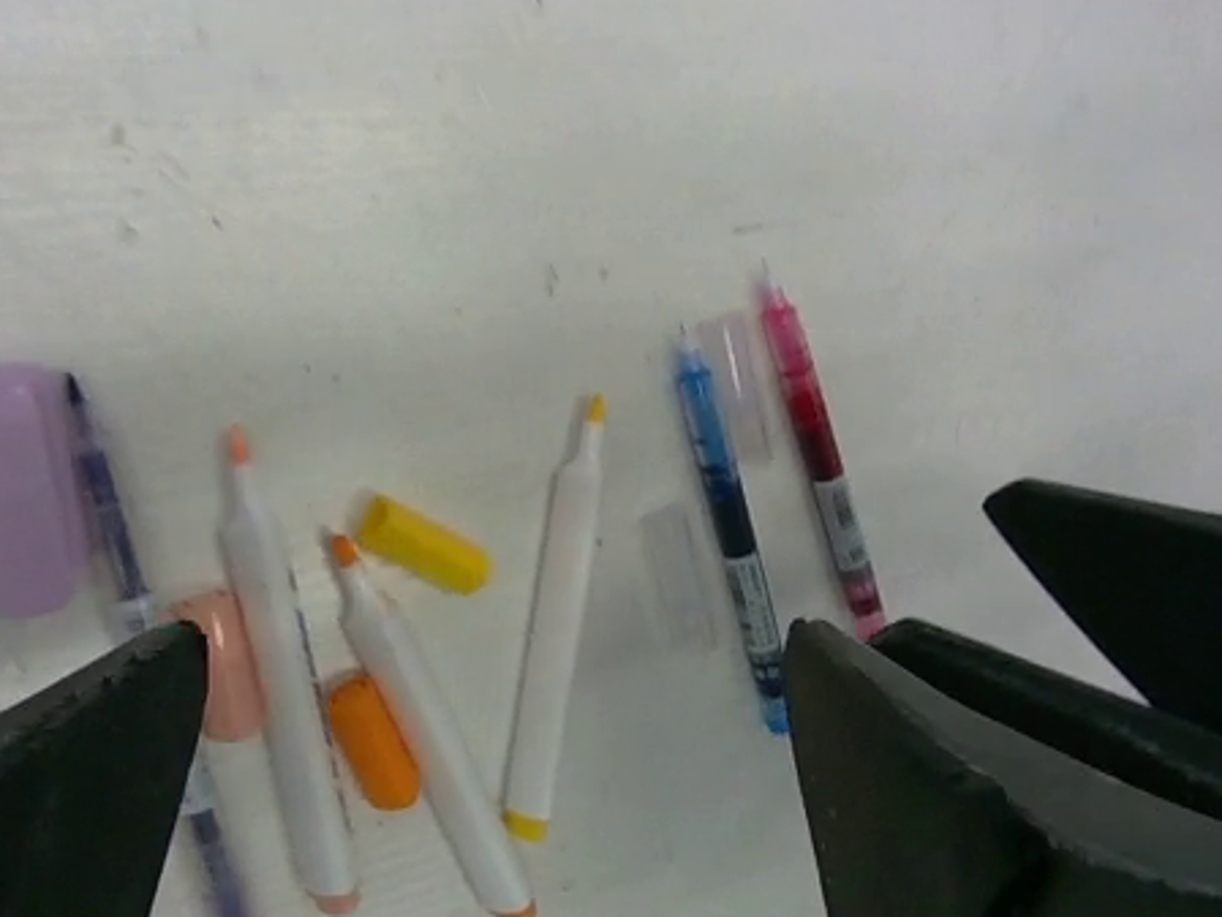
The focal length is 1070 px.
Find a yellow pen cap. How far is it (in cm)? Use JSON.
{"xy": [395, 534], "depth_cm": 23.8}
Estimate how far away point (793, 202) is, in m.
0.29
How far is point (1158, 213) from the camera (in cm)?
38.0
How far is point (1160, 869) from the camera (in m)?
0.07
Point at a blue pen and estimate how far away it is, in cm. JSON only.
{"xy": [722, 485], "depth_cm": 28.5}
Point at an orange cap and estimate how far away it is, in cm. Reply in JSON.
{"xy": [232, 692], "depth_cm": 22.2}
